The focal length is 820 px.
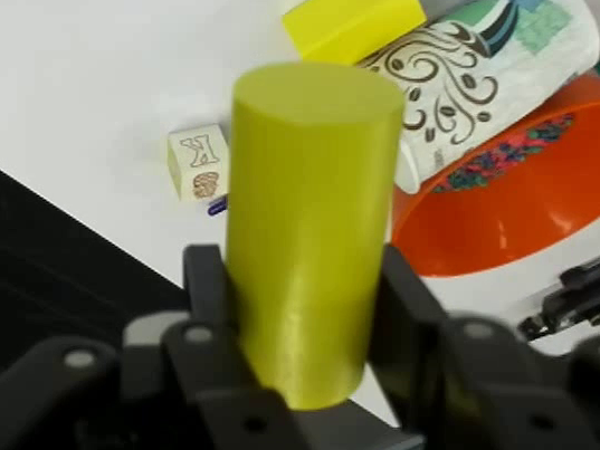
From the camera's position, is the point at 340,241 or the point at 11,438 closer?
the point at 11,438

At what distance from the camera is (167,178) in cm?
49.2

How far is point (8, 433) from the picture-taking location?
9.8 centimetres

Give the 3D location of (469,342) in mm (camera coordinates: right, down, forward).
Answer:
(25, 18, 133)

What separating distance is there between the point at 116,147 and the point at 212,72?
0.072 meters

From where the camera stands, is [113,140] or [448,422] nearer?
[448,422]

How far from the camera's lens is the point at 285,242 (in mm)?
141

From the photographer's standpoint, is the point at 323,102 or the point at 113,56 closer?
the point at 323,102

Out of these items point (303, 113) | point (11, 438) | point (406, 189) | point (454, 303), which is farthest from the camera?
point (454, 303)

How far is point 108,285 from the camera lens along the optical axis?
2119mm

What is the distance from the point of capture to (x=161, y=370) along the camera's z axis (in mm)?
125

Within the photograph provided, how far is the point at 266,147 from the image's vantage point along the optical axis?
0.134 meters

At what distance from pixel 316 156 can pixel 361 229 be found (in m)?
0.018

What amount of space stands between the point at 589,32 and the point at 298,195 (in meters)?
0.339

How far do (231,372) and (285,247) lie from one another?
0.099 feet

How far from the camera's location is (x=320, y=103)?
0.136m

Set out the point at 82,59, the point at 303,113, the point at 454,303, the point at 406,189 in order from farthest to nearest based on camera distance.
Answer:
the point at 454,303
the point at 406,189
the point at 82,59
the point at 303,113

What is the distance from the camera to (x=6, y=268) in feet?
6.192

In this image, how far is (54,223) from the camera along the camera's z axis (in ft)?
5.966

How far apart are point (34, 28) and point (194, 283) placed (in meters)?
0.255

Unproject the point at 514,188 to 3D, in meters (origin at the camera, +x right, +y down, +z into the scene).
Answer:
(0.146, -0.027, 0.610)

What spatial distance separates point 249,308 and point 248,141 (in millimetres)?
32

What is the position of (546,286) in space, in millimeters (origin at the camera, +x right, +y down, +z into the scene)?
(236, 59, 864)
